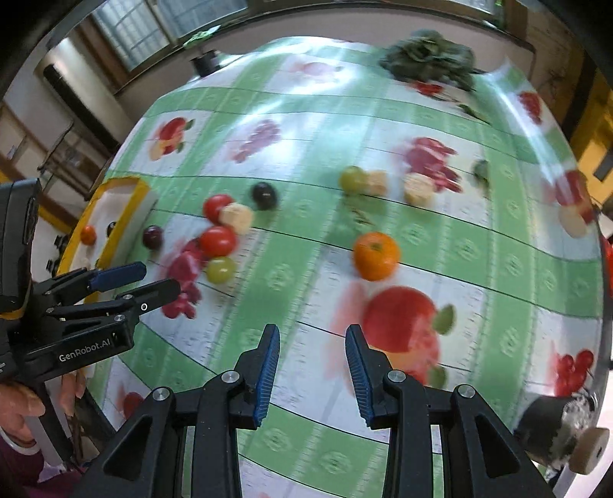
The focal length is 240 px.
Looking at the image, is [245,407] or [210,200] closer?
[245,407]

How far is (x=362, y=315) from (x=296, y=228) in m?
0.10

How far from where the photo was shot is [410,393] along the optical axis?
66 millimetres

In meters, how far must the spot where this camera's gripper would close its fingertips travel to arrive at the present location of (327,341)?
0.05

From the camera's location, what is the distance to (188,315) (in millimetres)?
203

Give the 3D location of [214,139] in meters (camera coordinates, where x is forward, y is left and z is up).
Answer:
(0.303, 0.144, 0.204)

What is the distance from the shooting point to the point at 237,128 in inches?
11.83

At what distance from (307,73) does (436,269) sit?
0.40 meters

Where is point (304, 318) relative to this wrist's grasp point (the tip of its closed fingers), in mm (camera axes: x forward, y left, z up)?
(51, 4, 0)

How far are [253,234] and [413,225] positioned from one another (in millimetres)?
147

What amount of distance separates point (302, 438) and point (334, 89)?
0.45 metres

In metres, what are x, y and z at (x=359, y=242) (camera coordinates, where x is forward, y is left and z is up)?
(0.167, -0.037, 0.021)

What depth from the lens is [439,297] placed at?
163 mm

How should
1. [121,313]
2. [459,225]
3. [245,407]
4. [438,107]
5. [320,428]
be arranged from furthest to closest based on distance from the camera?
[438,107] > [459,225] > [320,428] > [121,313] > [245,407]

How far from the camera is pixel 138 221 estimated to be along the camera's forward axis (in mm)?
260

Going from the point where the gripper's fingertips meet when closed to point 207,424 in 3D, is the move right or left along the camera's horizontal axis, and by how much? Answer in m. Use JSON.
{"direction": "left", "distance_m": 0.030}

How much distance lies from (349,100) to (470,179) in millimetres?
206

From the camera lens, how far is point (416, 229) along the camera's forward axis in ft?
0.61

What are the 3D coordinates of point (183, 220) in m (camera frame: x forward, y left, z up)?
(0.251, 0.149, 0.061)

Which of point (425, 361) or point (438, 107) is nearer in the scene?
point (425, 361)

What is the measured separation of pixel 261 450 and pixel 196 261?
18.9 cm

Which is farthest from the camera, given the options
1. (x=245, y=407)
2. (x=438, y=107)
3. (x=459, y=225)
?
(x=438, y=107)

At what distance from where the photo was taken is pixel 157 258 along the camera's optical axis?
24.0 cm

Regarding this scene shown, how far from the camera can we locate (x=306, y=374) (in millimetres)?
165

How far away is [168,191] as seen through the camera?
0.929ft

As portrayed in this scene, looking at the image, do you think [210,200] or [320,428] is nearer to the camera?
[320,428]

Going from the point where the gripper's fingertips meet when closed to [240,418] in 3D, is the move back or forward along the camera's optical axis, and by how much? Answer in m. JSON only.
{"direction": "back", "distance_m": 0.066}
